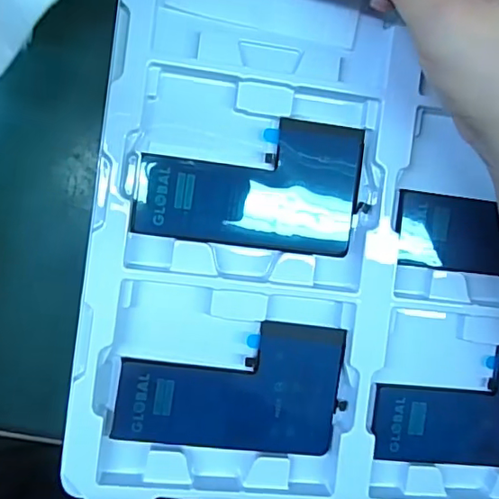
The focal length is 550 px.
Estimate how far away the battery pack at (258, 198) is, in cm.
27.3
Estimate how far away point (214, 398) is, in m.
0.270
